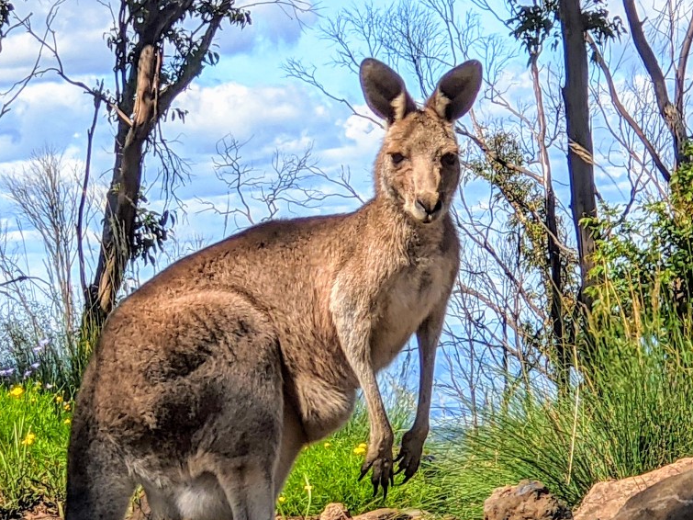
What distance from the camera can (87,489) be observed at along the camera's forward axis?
190 inches

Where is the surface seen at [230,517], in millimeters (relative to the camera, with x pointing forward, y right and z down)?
(4823, -400, 888)

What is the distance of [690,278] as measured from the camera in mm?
12628

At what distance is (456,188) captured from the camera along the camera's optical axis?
5383 mm

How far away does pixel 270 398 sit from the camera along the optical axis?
4.79 meters

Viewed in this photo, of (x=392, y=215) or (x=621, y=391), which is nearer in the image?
(x=392, y=215)

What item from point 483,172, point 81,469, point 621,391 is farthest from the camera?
point 483,172

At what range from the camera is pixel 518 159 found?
60.7 feet

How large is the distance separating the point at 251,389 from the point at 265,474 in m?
0.29

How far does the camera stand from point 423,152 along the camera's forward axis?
5.23m

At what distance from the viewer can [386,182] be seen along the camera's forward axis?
5.37 metres

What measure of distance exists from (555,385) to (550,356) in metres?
0.27

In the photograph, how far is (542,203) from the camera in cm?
1735

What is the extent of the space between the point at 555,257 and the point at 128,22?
7.56m

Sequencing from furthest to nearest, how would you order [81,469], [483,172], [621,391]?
[483,172], [621,391], [81,469]

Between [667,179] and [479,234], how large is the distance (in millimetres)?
2532

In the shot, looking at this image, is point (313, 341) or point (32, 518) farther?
point (32, 518)

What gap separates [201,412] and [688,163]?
1069 cm

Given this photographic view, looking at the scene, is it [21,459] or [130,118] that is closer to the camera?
[21,459]

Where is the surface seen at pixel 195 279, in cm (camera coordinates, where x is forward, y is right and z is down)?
(523, -57, 7)

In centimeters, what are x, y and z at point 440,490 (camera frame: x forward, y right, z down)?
(803, 52, 130)

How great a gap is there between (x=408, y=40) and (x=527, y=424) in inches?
474

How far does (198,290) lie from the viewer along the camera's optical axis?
203 inches
